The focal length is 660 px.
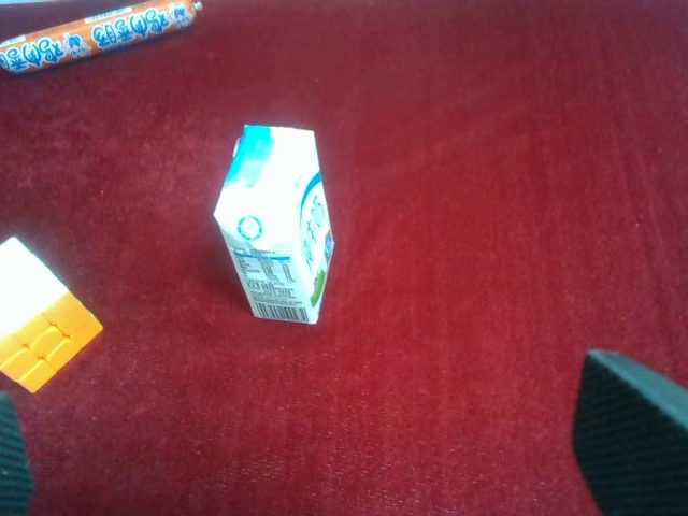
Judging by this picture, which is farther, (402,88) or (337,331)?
(402,88)

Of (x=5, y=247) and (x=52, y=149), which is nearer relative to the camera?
(x=5, y=247)

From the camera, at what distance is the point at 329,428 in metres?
0.38

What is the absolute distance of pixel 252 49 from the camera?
56.5cm

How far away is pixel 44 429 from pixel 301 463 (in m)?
0.15

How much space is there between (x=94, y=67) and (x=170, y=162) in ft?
0.45

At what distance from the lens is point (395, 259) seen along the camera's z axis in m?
0.44

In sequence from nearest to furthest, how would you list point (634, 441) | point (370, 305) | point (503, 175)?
point (634, 441), point (370, 305), point (503, 175)

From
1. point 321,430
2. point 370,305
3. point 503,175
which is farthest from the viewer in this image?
point 503,175

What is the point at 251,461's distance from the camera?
375 mm

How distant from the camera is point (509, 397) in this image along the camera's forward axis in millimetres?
385

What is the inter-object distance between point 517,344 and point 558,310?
36 millimetres

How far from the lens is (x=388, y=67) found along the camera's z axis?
21.36 inches

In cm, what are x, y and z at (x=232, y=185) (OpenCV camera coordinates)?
(-6.2, -4.5, 34.6)

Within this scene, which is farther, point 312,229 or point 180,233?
point 180,233

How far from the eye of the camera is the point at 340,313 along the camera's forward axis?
42.2 centimetres

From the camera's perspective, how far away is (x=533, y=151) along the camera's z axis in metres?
0.48

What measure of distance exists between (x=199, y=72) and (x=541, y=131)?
0.923 feet

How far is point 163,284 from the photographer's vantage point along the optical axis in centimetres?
44.2

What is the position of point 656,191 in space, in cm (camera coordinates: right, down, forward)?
(21.0, -5.5, 45.9)

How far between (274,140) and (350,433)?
17.1cm

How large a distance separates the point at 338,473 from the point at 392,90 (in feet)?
1.00

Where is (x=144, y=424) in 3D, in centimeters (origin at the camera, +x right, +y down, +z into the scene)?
(-12.1, 9.0, 39.0)
